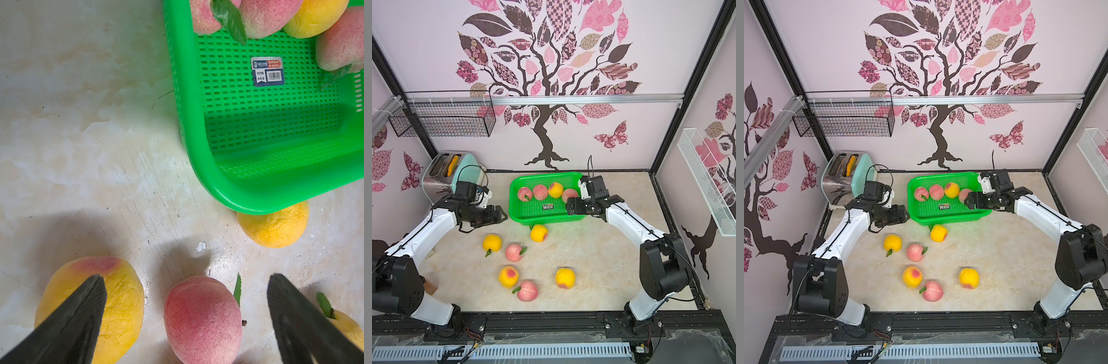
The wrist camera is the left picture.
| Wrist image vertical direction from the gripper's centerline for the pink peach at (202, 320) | Down. |
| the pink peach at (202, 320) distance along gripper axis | 4.3 centimeters. |
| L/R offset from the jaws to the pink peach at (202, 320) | Right 1.7 centimeters. |
